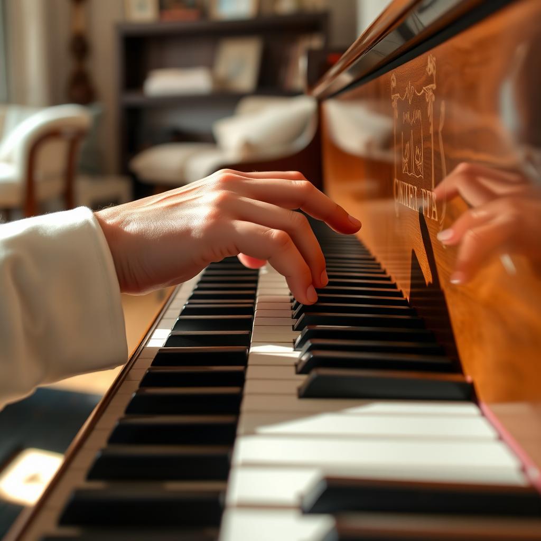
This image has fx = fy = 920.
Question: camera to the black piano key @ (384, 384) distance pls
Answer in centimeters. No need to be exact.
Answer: 50

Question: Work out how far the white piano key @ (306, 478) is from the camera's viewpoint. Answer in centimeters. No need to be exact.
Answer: 46

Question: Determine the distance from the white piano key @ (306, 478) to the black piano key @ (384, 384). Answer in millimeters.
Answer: 71

